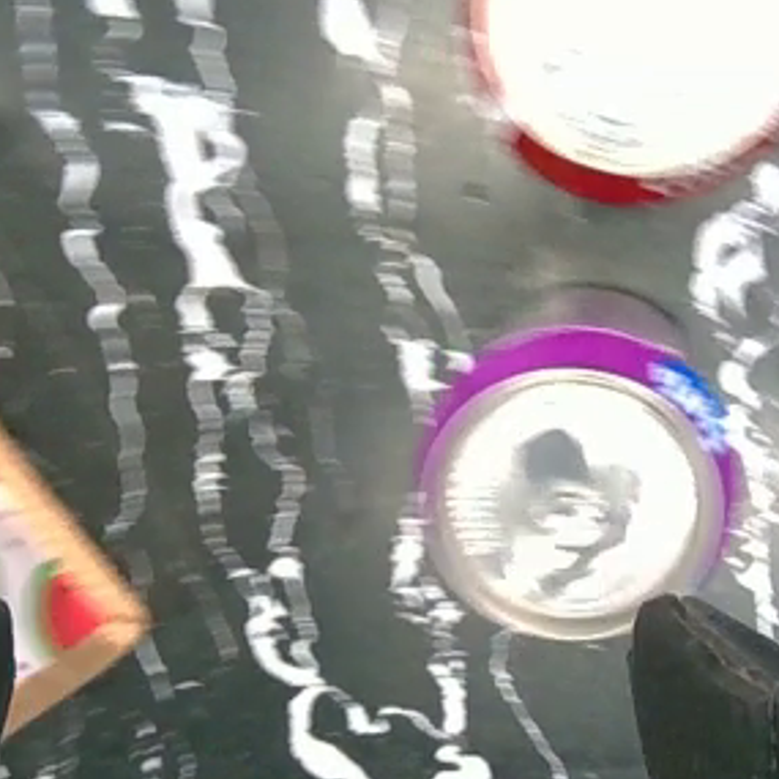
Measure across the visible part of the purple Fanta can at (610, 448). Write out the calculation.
Real size: about 6.3 cm
Endpoints: (433, 556), (712, 388)
Size in the image = sqrt((712 - 433)^2 + (556 - 388)^2) = 326 px
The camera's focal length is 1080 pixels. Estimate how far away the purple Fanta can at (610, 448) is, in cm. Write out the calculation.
Depth = focal length * real size / size in the image = 1080 * 6.3 / 326 = 20.9 cm
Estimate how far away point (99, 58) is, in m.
0.31
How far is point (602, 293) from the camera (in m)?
0.30
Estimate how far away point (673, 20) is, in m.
0.18
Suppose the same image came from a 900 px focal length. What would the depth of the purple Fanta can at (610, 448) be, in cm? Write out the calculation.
Depth = focal length * real size / size in the image = 900 * 6.3 / 326 = 17.4 cm
